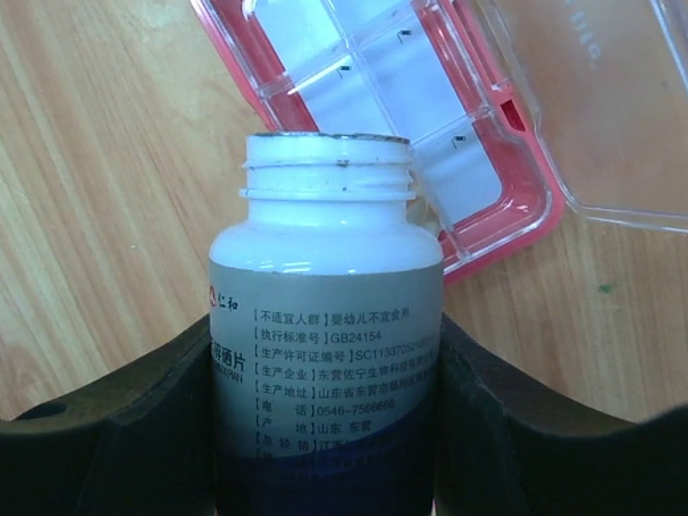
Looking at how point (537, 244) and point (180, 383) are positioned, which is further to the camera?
point (537, 244)

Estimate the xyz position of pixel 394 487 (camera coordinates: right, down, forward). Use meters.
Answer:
(0.010, 0.045, 0.100)

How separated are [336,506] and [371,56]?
4.69 inches

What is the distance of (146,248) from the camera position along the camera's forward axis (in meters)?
0.174

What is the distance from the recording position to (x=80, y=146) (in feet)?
0.551

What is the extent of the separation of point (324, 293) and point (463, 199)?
0.083 m

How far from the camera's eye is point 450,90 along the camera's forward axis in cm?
15.1

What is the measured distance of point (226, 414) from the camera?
103 millimetres

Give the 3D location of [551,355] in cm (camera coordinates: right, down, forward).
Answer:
(7.0, 3.3, 17.4)

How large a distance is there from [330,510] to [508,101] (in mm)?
111

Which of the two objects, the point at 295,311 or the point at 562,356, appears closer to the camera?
the point at 295,311

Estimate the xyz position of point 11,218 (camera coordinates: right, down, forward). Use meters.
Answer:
(-0.113, -0.013, 0.175)

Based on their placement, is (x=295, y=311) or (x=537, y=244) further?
(x=537, y=244)

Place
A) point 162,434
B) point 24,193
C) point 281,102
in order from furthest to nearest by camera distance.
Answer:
1. point 24,193
2. point 281,102
3. point 162,434

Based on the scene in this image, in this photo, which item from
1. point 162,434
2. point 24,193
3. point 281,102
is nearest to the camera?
point 162,434

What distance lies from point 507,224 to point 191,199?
101 mm

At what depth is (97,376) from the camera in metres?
0.187

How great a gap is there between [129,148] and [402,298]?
117 mm

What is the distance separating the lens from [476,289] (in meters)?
0.170

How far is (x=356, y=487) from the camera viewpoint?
0.097 m

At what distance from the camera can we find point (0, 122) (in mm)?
168

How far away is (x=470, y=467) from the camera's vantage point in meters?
0.082
